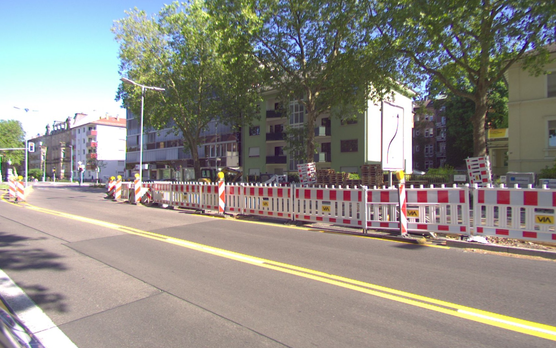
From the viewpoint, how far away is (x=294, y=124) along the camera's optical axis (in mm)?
38136

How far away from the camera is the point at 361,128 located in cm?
3240

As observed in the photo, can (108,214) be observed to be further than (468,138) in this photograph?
No

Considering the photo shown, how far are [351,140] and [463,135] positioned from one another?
41807mm

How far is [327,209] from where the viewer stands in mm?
20530

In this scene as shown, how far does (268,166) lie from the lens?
41339 millimetres

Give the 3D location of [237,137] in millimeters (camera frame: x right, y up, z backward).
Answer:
(-5499, 4806, -43852)

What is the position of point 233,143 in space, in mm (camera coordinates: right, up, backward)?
(-6040, 4033, -44209)

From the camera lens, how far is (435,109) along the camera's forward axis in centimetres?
6508

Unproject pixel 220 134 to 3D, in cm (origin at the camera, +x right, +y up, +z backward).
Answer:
(-825, 548, -4599)

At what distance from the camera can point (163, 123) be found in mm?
40009

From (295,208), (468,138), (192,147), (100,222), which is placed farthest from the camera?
(468,138)

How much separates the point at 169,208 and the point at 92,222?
11.8 feet

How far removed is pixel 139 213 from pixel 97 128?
78874 mm

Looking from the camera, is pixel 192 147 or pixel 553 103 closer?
pixel 553 103

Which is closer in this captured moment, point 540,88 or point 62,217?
point 62,217

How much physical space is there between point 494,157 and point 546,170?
1907 inches

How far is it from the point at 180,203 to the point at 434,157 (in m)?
76.6

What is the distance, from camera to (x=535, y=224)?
42.8ft

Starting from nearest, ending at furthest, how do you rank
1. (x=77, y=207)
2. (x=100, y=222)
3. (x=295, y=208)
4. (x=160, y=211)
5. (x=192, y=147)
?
(x=100, y=222), (x=160, y=211), (x=77, y=207), (x=295, y=208), (x=192, y=147)

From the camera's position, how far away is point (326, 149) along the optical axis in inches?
1490

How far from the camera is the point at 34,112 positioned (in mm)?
36223

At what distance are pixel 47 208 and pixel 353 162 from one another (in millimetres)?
25935
